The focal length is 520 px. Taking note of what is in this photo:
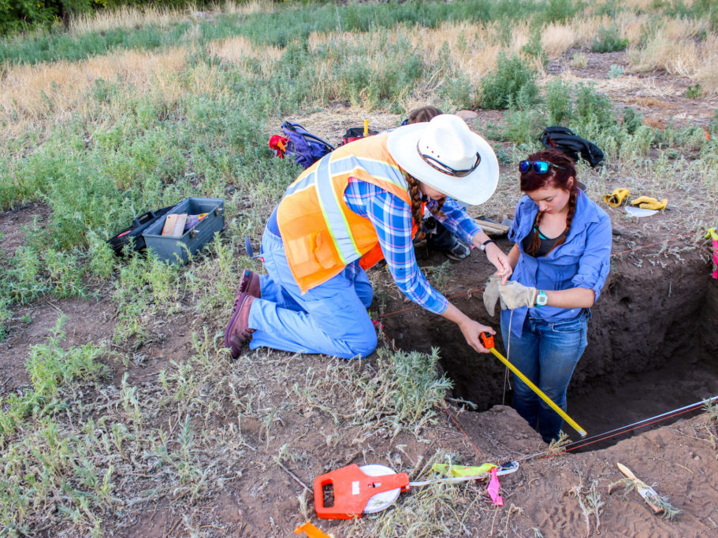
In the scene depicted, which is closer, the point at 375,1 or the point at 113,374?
the point at 113,374

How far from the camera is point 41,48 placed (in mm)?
11880

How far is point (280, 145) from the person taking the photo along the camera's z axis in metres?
5.12

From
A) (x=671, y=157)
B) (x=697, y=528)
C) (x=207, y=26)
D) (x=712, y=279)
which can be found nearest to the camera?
(x=697, y=528)

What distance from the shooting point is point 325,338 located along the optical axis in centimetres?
309

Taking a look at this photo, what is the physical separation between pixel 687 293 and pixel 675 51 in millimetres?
6113

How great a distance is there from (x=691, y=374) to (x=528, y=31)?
7.67 metres

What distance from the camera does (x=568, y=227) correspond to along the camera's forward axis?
8.83ft

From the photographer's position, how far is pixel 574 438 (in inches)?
161

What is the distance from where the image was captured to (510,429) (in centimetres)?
290

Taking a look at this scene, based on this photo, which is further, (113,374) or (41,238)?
(41,238)

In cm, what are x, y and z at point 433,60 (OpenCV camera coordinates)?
(123, -344, 862)

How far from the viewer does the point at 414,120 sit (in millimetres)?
3421

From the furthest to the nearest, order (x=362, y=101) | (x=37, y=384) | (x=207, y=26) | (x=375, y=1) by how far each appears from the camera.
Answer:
(x=375, y=1)
(x=207, y=26)
(x=362, y=101)
(x=37, y=384)

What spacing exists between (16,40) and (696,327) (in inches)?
628

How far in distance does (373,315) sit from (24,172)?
13.5ft

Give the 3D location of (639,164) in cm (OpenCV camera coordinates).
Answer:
(268, -100, 505)

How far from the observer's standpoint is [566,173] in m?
2.52

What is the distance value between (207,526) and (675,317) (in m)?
3.76

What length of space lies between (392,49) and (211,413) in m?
7.78

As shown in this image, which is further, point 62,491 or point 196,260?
point 196,260

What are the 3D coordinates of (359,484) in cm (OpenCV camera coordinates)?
(0, 96, 233)

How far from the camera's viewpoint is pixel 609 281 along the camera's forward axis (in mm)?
3828
